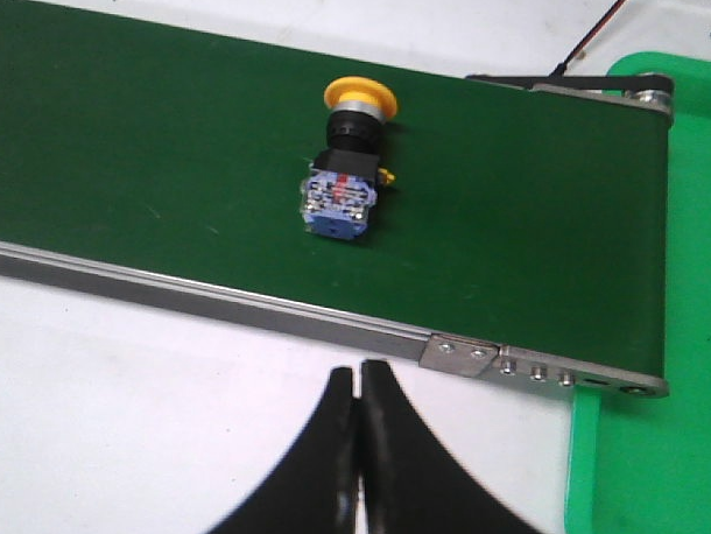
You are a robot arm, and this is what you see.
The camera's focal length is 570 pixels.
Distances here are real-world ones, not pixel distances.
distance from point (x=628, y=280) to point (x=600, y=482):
11.4 centimetres
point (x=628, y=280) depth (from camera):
28.9 centimetres
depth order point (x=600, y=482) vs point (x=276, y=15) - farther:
point (x=276, y=15)
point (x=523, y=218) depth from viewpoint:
30.0 centimetres
